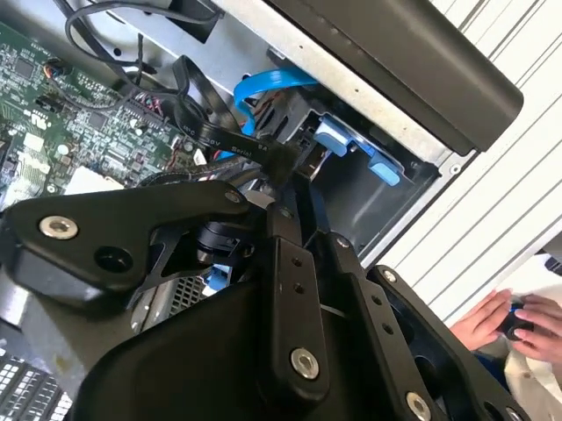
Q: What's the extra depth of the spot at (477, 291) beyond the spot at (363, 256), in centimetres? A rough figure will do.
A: 24
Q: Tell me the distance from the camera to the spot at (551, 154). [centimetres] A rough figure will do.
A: 34
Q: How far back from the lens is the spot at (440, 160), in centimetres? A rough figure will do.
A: 16
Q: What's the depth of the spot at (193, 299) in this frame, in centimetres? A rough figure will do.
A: 27
